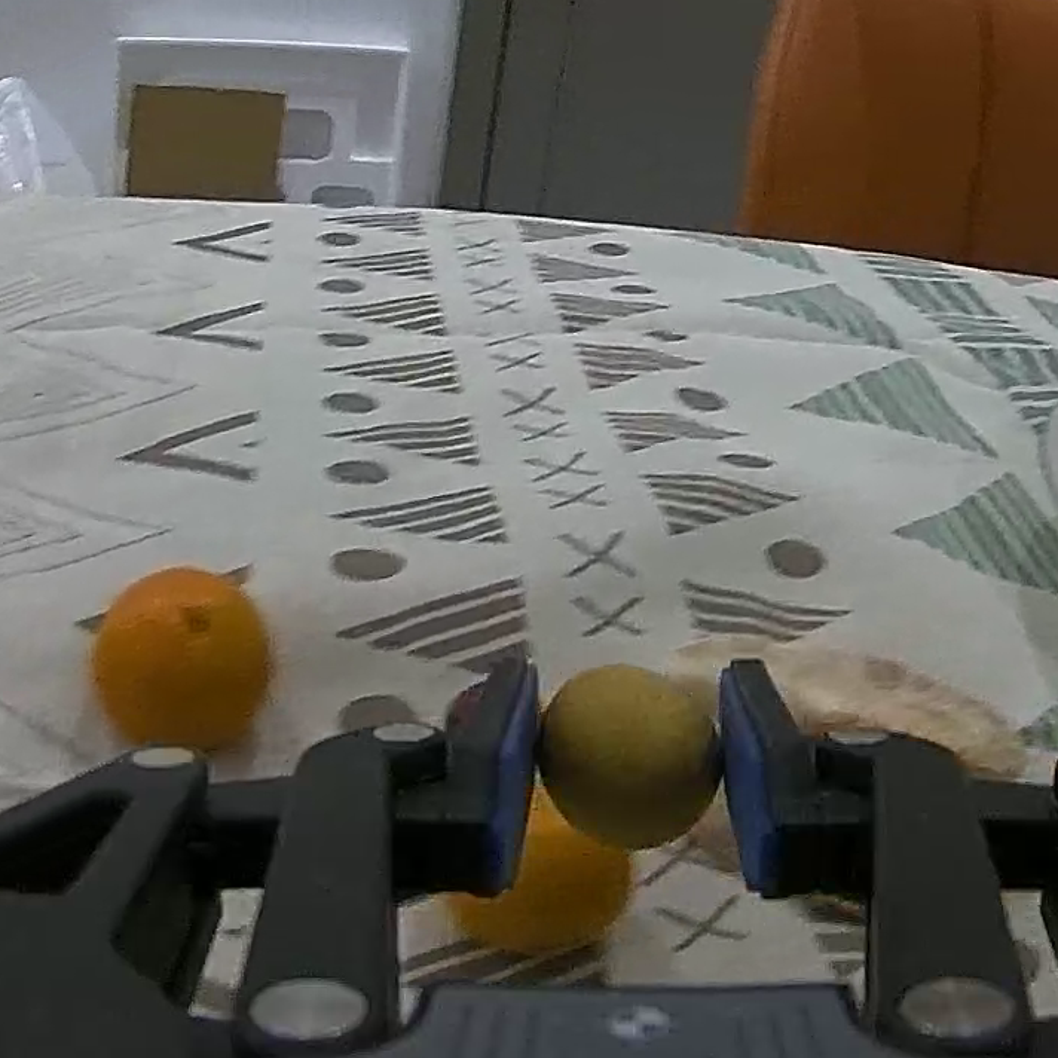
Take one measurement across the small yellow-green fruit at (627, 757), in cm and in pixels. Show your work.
True size ≈ 2.3 cm
Edge pixels: (622, 664), (633, 850)
Size in the image = √((633 - 622)² + (850 - 664)²) = 186 px
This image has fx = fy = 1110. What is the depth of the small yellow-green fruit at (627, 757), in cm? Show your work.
Distance from the camera = focal length × true size / size in the image = 1110 × 2.3 / 186 = 13.7 cm
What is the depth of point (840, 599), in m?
0.315
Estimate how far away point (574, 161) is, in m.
1.745
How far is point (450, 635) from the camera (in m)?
0.273
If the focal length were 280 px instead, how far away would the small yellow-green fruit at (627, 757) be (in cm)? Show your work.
Distance from the camera = focal length × true size / size in the image = 280 × 2.3 / 186 = 3.5 cm
